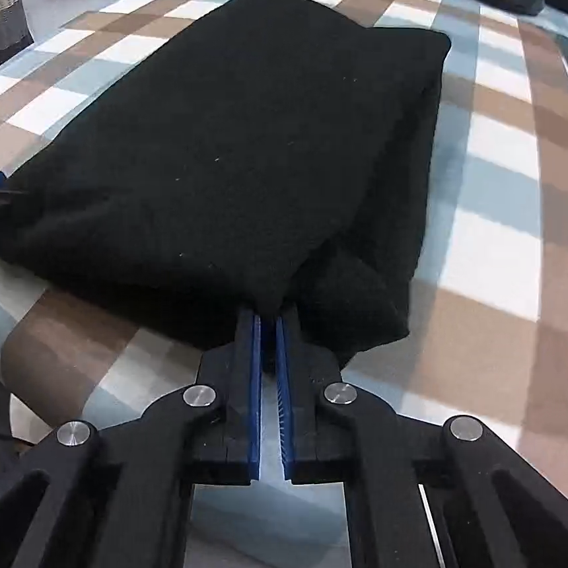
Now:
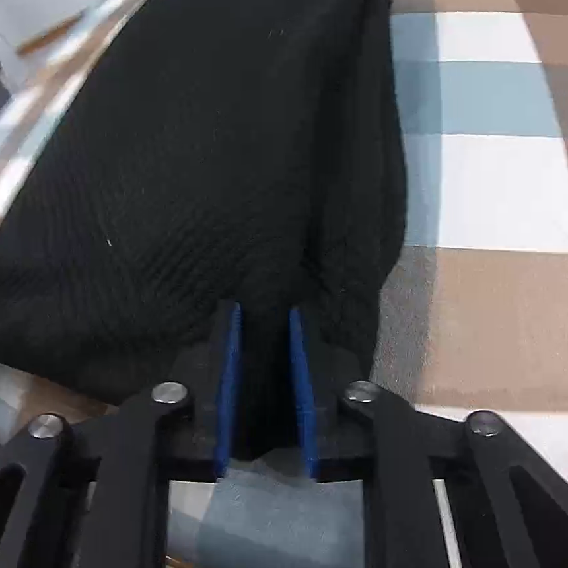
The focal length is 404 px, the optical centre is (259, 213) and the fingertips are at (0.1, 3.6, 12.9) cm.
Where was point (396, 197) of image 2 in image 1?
[419, 239]
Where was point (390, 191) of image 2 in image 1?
[417, 232]
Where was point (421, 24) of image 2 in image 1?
[459, 118]
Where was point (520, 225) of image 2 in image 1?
[498, 288]
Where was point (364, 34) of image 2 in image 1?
[422, 114]
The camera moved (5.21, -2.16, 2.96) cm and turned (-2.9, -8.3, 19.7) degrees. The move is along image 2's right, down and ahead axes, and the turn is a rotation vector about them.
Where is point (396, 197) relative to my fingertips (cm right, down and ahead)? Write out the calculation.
Match in image 1: (419, 239)
Lens distortion: too large to triangulate
Depth by eye ≈ 14.7 cm
Right of the camera ≈ 5.2 cm
Down from the camera ≈ -0.6 cm
From the fingertips = (right, down, depth) − fingertips = (5.2, -0.6, 14.7) − (0.1, 3.6, 12.9) = (5.1, -4.2, 1.8) cm
Between the fingers? no
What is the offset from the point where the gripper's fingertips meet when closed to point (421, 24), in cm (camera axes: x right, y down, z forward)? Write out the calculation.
Match in image 1: (459, 118)
Lens distortion: noticeable, but triangulation still works here
Corrected for the turn = (459, 118) rotated by (2.9, 8.3, -19.7) degrees = (488, 9)
Parallax in x = 488 − 421 = 67 px
Pixels from centre = 488 − 259 = 229 px
Depth = (focal length × move right − pixels from centre × move ahead) ÷ parallax = (404 × 5.21 − 229 × 2.96) ÷ 67 = (2104.84 − 677.84) ÷ 67 = 1427 ÷ 67 = 21.3 cm
Right of the camera ≈ 9.8 cm
Down from the camera ≈ -11.5 cm
From the fingertips = (right, down, depth) − fingertips = (9.8, -11.5, 21.3) − (0.1, 3.6, 12.9) = (9.7, -15.1, 8.4) cm
Between the fingers? no
